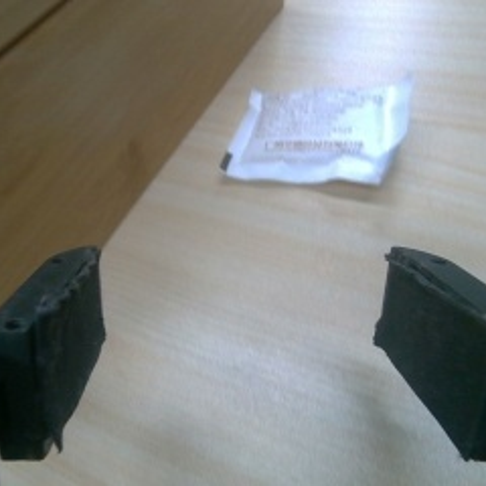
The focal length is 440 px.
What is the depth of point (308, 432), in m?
0.12
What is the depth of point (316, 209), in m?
0.16
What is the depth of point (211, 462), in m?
0.12
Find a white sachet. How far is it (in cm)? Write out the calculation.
Pixel: (320, 132)
Edge pixels: (240, 127), (406, 130)
Size in the image = √((406 − 240)² + (130 − 127)²) = 166 px
Actual size ≈ 6.3 cm
Depth = focal length × actual size ÷ size in the image = 440 × 6.3 ÷ 166 = 16.7 cm
